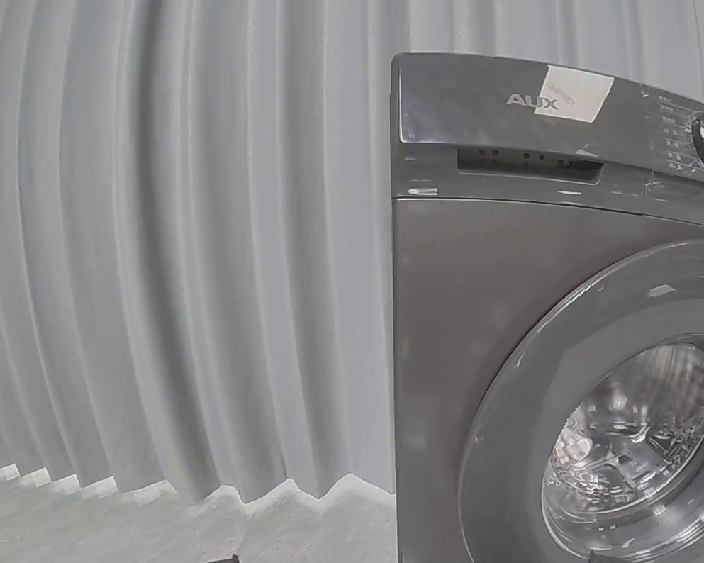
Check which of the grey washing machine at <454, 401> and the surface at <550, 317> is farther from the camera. grey washing machine at <454, 401>
